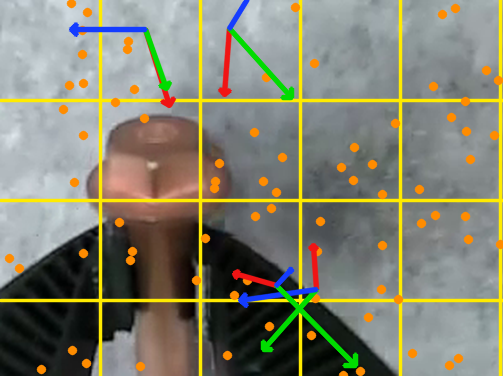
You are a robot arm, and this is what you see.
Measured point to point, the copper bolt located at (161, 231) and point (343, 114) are 0.039 m apart.
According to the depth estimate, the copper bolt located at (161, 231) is 0.118 m from the camera.
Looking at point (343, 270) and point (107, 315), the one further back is point (343, 270).
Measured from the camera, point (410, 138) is 0.137 m away.
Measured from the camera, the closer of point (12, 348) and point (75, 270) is point (12, 348).
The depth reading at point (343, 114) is 0.133 m.
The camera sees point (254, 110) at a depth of 0.132 m.
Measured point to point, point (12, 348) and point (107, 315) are 0.024 m apart.
